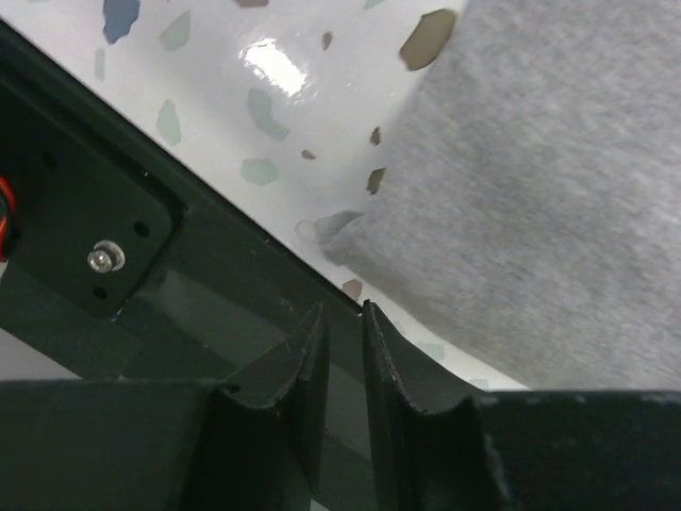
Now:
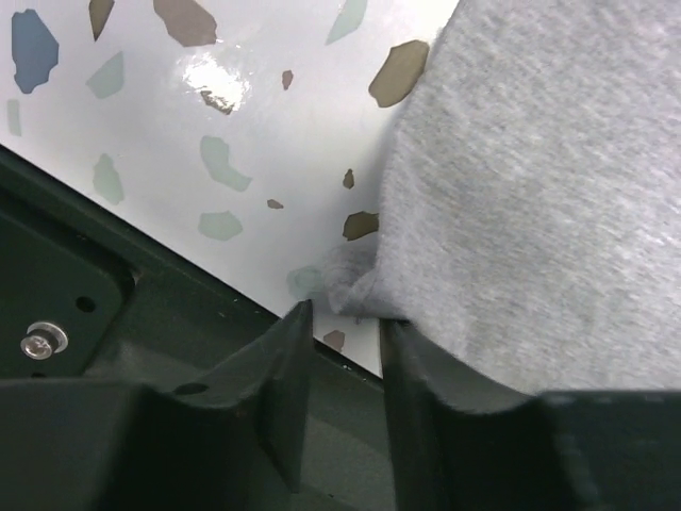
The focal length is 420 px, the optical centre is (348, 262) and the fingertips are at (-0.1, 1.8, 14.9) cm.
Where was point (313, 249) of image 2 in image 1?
[338, 199]
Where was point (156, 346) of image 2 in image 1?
[196, 276]
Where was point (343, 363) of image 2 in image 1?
[357, 311]
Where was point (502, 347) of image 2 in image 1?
[507, 309]
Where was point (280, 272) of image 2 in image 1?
[307, 218]
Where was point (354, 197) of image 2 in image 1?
[380, 153]
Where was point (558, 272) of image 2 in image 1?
[569, 242]
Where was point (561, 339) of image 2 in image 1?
[567, 309]
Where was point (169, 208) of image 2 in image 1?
[217, 151]
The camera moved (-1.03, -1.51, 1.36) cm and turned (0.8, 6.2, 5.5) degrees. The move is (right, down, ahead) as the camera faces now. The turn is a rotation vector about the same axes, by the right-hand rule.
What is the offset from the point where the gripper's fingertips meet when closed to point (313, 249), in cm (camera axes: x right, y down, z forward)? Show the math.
In image 1: (338, 199)
Lens distortion: small
Corrected for the turn = (338, 199) rotated by (-0.8, -6.2, -5.5) degrees = (287, 208)
Parallax in y = 208 - 249 = -41 px
Pixels from centre = 208 - 262 = -54 px
Depth = (focal length * move down - pixels from centre * move ahead) / parallax = (420 * (-1.51) - (-54) * 1.36) / (-41) = (-634.2 - (-73.44)) / (-41) = -560.76 / (-41) = 13.7 cm
Right of the camera = (x - centre x) * depth / focal length = (313 - 348) * 13.7 / 420 = -1.1 cm
Down from the camera = (y - centre y) * depth / focal length = (249 - 262) * 13.7 / 420 = -0.4 cm
Offset = (right, down, depth) - fingertips = (-1.1, -0.4, 13.7) - (-0.1, 1.8, 14.9) = (-1.0, -2.2, -1.2) cm
Between the fingers? no
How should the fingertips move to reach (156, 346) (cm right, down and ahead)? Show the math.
In image 1: (196, 276)
Lens distortion: small
Corrected for the turn = (196, 276) rotated by (-0.8, -6.2, -5.5) degrees = (145, 300)
Parallax in y = 300 - 346 = -46 px
Pixels from centre = 300 - 262 = 38 px
Depth = (focal length * move down - pixels from centre * move ahead) / parallax = (420 * (-1.51) - 38 * 1.36) / (-46) = (-634.2 - 51.68) / (-46) = -685.88 / (-46) = 14.9 cm
Right of the camera = (x - centre x) * depth / focal length = (156 - 348) * 14.9 / 420 = -6.8 cm
Down from the camera = (y - centre y) * depth / focal length = (346 - 262) * 14.9 / 420 = 3.0 cm
Offset = (right, down, depth) - fingertips = (-6.8, 3.0, 14.9) - (-0.1, 1.8, 14.9) = (-6.7, 1.2, 0.0) cm
Between the fingers? no
